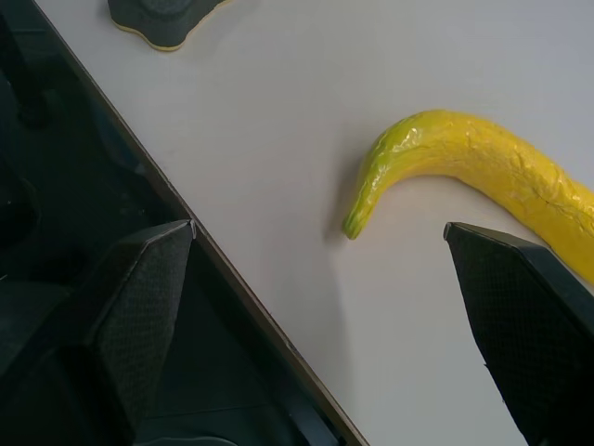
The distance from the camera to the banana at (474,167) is 168 mm.
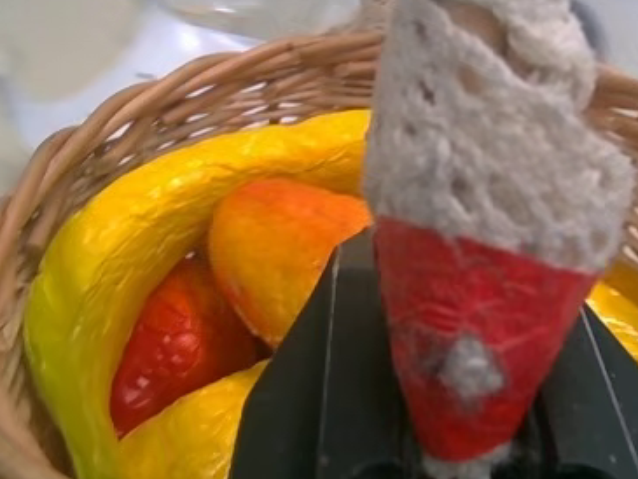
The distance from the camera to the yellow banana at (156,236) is 184 mm.
